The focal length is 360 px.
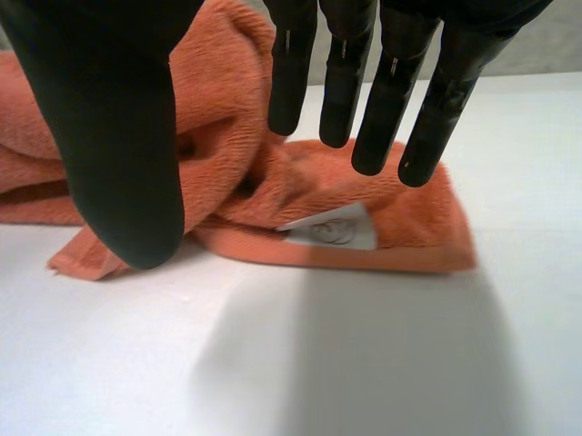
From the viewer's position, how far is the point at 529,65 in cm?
62.6

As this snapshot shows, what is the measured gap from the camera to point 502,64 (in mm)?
632

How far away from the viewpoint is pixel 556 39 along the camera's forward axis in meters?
0.600

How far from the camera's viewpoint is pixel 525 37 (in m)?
0.607

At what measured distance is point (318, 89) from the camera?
2.227 feet

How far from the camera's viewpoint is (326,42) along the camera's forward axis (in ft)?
2.194
